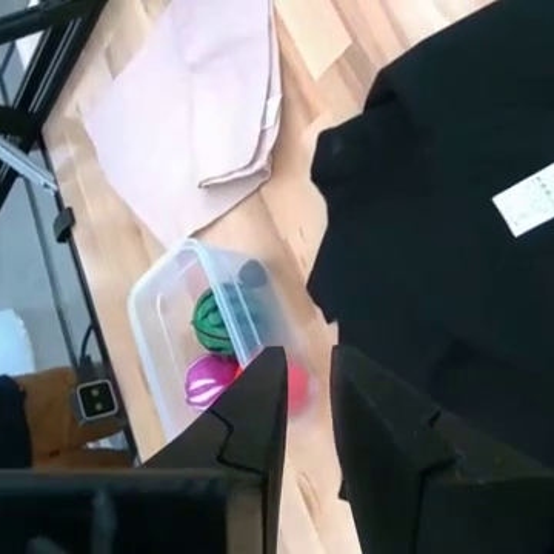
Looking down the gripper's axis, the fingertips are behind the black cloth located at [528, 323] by 16.4 centimeters.
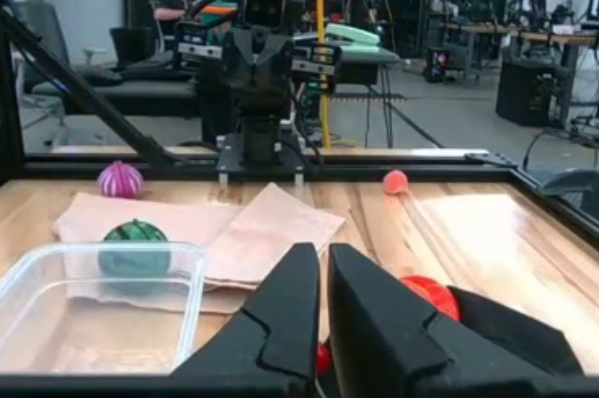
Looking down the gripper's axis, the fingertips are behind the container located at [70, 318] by 26.7 centimeters.
